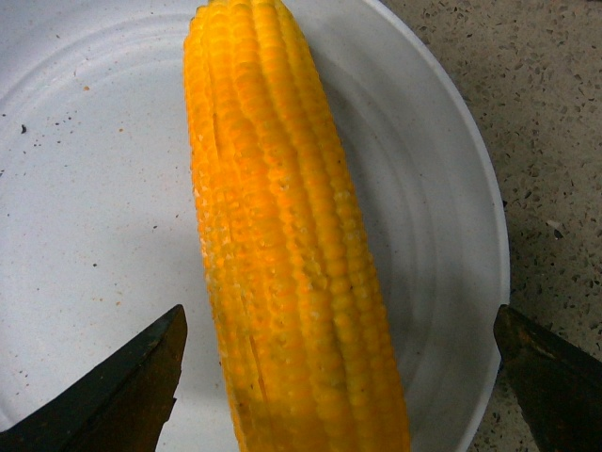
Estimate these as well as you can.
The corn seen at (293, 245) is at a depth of 9.3 centimeters.
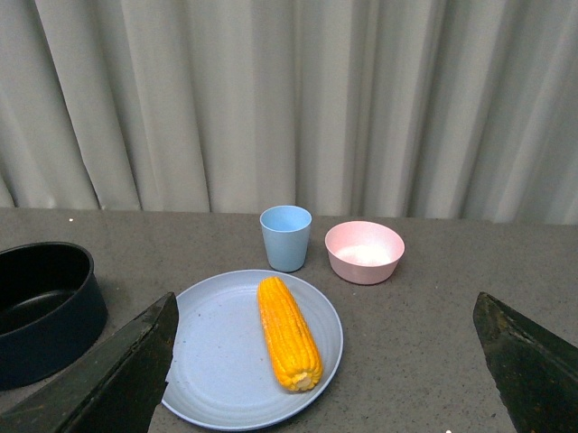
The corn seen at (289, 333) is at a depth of 38.9 centimeters.
